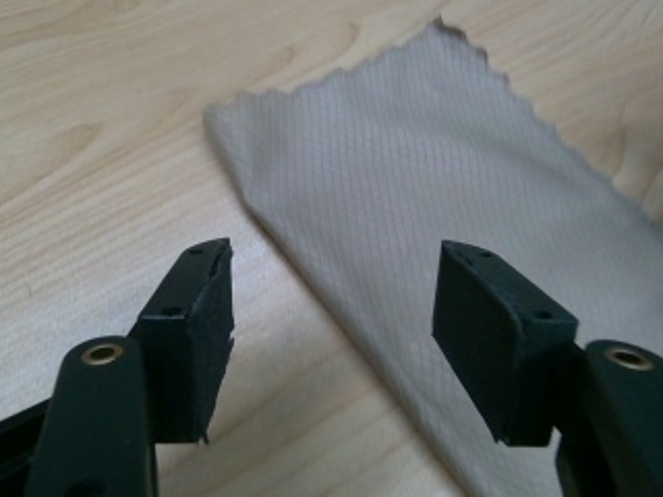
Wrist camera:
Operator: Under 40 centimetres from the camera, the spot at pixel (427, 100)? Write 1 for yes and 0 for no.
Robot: 1
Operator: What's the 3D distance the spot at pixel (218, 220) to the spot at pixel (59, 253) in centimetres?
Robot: 4.9 centimetres.
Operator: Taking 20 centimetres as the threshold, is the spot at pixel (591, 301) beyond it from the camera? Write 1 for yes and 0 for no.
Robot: 0
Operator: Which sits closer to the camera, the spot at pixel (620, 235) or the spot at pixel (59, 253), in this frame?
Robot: The spot at pixel (59, 253).
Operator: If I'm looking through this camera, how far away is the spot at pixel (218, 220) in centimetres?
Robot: 14.3 centimetres.
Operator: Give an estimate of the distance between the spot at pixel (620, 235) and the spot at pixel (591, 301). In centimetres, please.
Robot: 3.2 centimetres.
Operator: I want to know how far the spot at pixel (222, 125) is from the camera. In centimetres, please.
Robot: 16.0 centimetres.
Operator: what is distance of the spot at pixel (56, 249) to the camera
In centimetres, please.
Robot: 12.9 centimetres.
